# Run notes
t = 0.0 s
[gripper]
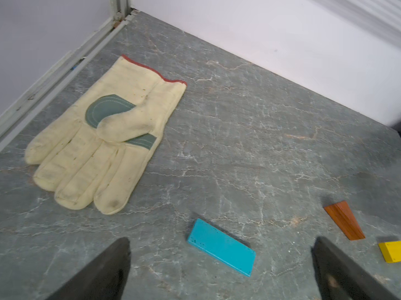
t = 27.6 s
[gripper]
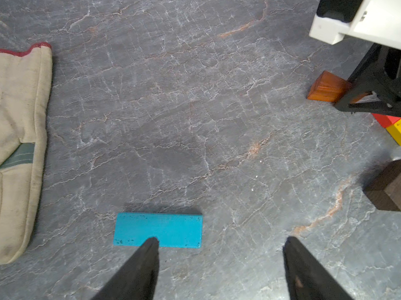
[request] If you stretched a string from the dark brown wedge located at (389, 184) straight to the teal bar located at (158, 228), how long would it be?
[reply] 25.0 cm
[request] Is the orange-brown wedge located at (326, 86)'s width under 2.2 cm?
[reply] nope
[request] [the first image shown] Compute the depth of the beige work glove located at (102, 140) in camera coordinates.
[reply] 26.1 cm
